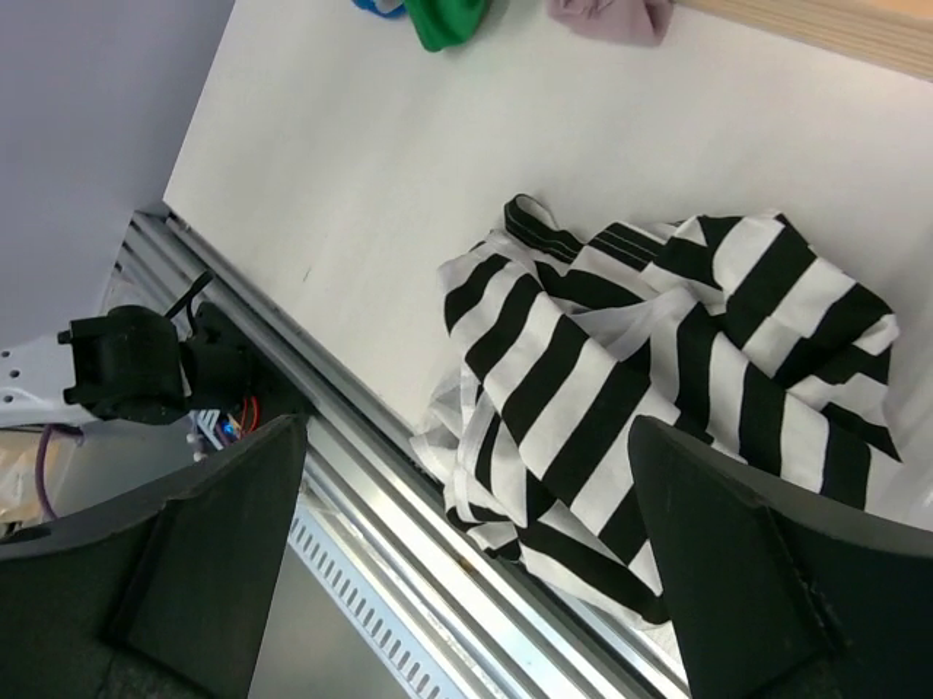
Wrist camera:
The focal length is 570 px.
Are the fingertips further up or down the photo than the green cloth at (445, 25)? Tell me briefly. In the photo, the fingertips appear further down.
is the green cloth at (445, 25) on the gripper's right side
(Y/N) N
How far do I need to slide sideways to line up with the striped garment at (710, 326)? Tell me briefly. About 0.124 m right, I think.
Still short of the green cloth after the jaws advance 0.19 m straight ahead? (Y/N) Y
